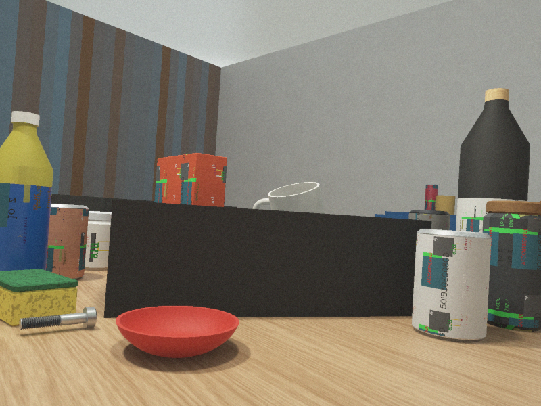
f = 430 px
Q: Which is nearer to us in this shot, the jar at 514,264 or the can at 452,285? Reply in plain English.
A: That would be the can.
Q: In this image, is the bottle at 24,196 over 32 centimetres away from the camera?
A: Yes
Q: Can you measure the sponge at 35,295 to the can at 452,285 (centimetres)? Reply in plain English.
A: ~40.1 centimetres
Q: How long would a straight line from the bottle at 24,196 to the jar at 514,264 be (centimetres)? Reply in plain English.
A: It's about 57.5 centimetres.
